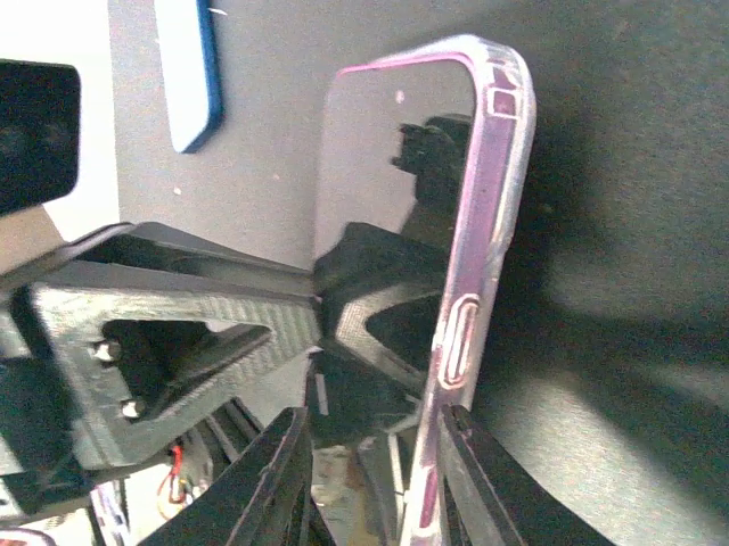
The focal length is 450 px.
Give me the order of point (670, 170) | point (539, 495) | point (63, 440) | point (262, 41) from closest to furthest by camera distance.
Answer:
1. point (539, 495)
2. point (670, 170)
3. point (63, 440)
4. point (262, 41)

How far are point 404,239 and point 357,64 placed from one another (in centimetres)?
7.7

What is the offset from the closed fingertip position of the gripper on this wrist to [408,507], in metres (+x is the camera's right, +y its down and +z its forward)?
(0.009, 0.022, 0.009)

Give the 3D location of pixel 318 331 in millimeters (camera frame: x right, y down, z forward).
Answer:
(-13, 18, 141)

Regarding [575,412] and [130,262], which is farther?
[130,262]

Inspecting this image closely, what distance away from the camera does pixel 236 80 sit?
228mm

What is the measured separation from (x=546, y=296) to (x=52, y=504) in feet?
0.512

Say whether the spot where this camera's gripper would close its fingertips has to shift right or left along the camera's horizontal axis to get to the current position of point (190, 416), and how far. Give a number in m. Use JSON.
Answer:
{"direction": "left", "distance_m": 0.057}

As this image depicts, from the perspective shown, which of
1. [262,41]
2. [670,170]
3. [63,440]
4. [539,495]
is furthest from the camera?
[262,41]

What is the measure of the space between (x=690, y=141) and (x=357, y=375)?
0.305 feet

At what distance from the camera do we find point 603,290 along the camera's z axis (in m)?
0.093

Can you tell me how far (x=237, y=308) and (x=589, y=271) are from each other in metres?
0.094

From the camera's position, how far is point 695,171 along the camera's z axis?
0.257 feet

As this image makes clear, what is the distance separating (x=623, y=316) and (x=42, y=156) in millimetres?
163

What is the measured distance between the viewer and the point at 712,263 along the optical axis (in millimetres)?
78

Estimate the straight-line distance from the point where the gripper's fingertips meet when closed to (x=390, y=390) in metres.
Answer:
0.016

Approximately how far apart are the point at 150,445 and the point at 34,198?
3.34 inches

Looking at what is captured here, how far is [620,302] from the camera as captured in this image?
0.298ft

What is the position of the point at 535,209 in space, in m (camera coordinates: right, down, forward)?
(0.041, -0.015, 0.103)

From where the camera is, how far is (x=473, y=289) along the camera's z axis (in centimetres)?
9.1

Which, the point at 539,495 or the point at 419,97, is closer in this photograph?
the point at 539,495

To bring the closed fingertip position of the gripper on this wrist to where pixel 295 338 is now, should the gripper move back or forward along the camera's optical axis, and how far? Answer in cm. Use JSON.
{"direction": "forward", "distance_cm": 4.5}

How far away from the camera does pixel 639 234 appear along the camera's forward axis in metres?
0.086

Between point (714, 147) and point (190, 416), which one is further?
point (190, 416)

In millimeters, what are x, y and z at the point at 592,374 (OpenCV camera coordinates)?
(51, 22, 97)

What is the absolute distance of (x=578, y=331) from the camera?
9.8 cm

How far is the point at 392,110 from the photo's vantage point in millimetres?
111
